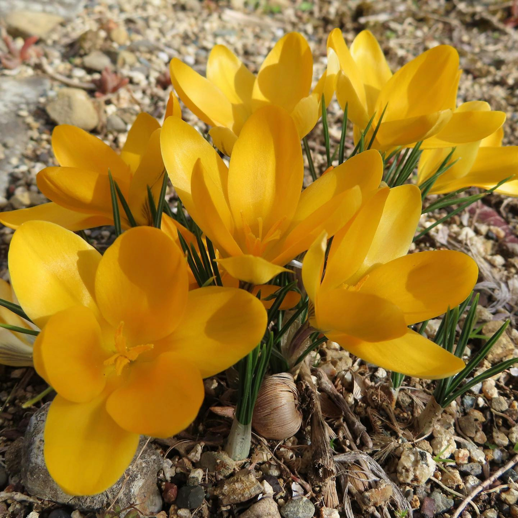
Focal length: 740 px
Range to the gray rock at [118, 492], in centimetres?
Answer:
about 22.8 centimetres
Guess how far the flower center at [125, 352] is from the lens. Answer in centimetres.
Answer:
about 19.5 centimetres
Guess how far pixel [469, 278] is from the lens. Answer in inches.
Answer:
about 7.8 inches
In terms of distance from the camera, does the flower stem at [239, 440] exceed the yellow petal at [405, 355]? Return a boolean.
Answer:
true
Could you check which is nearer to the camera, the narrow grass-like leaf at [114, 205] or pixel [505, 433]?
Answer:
the narrow grass-like leaf at [114, 205]
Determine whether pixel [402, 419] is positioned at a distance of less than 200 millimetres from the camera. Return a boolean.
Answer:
false
